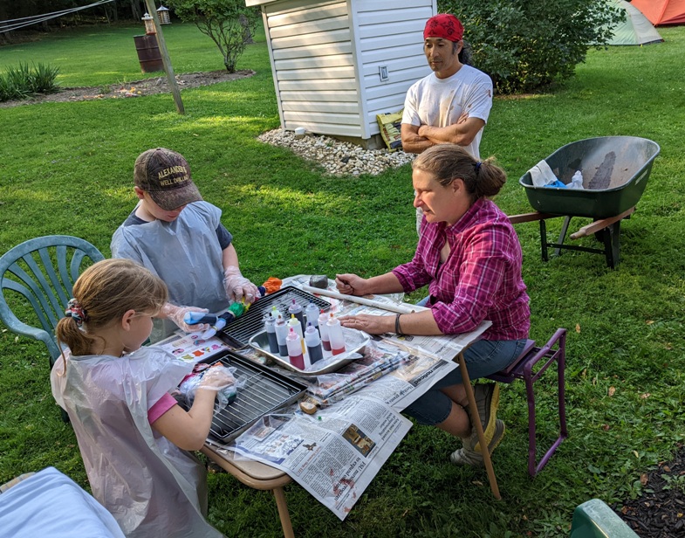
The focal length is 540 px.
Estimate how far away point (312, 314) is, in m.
2.260
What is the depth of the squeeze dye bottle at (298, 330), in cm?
212.1
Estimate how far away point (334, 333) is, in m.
2.086
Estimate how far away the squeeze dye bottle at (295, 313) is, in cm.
228.9
